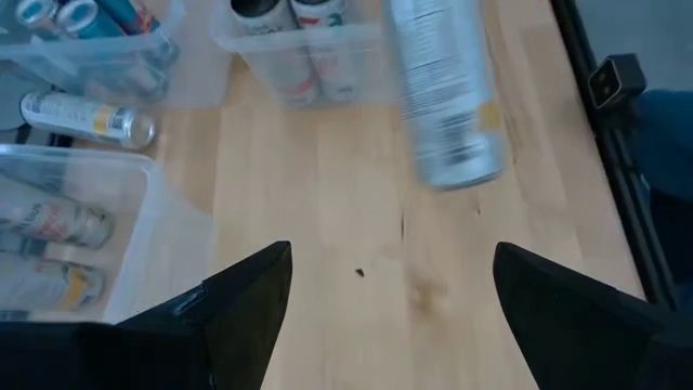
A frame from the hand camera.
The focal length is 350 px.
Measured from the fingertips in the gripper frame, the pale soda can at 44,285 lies 32.9 centimetres left, 15.3 centimetres down and 21.1 centimetres forward.
